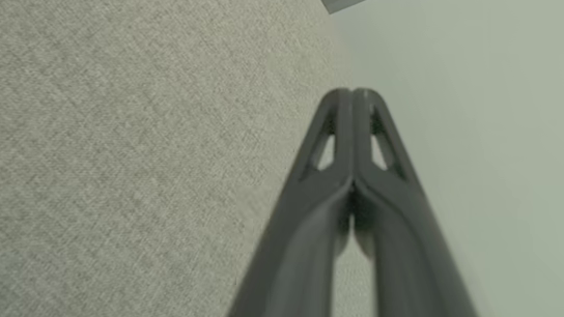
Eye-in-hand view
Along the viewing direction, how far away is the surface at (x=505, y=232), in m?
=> 1.02 meters
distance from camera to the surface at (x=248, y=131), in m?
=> 0.27 meters
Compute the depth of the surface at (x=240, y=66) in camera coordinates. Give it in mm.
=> 273 millimeters
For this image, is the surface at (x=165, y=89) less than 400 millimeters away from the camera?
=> yes
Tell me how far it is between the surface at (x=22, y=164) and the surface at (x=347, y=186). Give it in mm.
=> 127 millimeters
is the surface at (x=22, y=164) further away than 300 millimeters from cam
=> no
